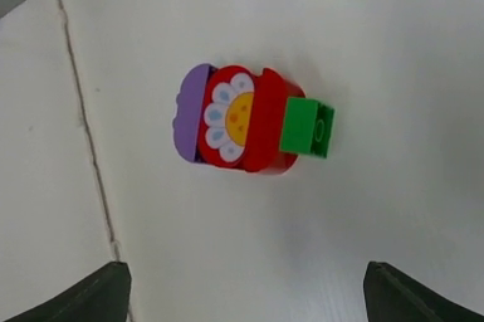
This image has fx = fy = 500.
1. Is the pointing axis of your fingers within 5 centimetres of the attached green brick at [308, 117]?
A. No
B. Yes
A. No
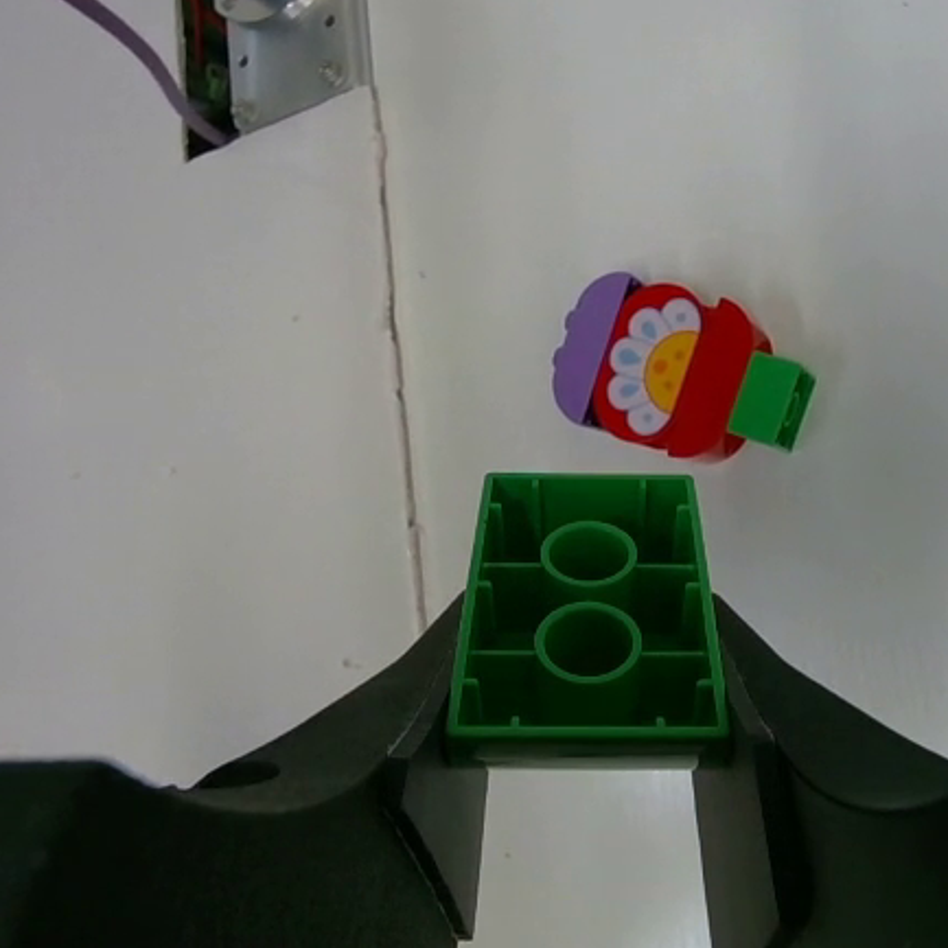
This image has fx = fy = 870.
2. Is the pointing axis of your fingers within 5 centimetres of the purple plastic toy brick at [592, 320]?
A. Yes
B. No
B. No
